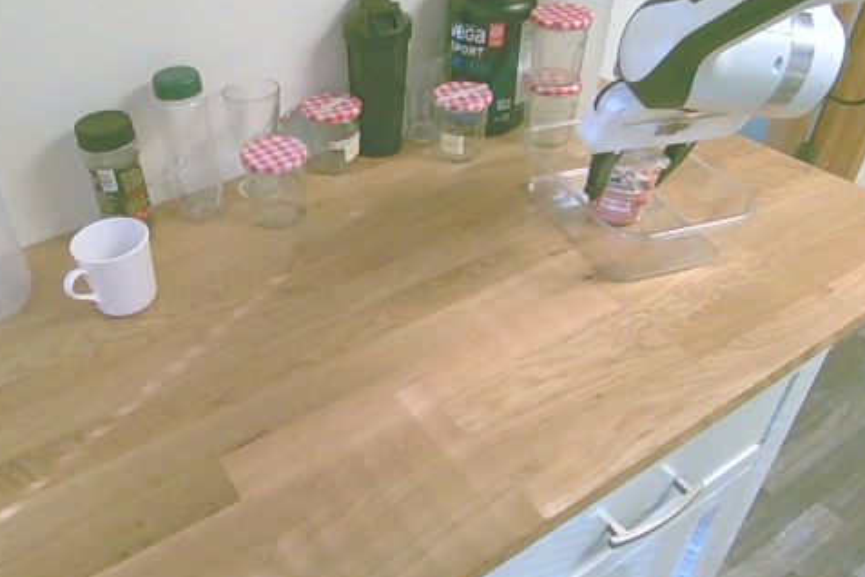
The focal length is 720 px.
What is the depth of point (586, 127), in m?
0.765
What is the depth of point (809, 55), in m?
0.572
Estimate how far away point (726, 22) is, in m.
0.514
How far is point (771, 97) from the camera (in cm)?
59.1
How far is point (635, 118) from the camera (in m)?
0.753
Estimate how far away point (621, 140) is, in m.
0.773
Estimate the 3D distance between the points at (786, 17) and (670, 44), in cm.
8.9
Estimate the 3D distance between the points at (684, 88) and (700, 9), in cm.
6.6
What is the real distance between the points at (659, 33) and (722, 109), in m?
0.094
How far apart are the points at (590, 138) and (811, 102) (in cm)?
20.8
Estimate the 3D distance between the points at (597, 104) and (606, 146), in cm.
5.7
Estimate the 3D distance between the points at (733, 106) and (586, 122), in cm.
17.6
